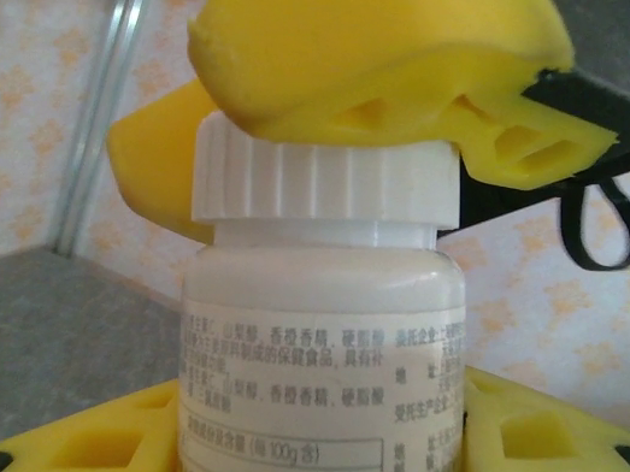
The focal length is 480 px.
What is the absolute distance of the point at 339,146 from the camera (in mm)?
60

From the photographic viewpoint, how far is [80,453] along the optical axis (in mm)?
69

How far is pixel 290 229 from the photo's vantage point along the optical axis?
0.06m

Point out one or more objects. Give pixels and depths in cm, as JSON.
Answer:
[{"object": "pill bottle", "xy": [322, 325], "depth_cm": 5.8}, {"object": "white ribbed cap", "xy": [324, 187], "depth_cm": 6.0}]

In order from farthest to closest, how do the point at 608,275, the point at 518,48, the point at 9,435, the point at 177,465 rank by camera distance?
the point at 608,275, the point at 9,435, the point at 177,465, the point at 518,48

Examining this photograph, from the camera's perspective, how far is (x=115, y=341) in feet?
1.79

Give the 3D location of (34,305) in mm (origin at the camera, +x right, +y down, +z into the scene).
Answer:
(-327, 80, 553)

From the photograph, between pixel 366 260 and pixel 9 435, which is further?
pixel 9 435

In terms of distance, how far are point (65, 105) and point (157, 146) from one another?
25.46 inches

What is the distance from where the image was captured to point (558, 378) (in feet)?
2.11

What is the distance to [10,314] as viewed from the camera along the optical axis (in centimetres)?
52.1

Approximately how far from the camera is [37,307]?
55.1 cm

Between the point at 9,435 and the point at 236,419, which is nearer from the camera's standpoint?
the point at 236,419

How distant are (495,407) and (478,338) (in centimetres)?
62.0

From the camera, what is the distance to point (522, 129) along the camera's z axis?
0.209 feet

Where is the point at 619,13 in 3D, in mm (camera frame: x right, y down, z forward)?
(39, -28, 59)

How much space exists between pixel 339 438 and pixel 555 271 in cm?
63.9

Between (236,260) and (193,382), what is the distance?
18mm
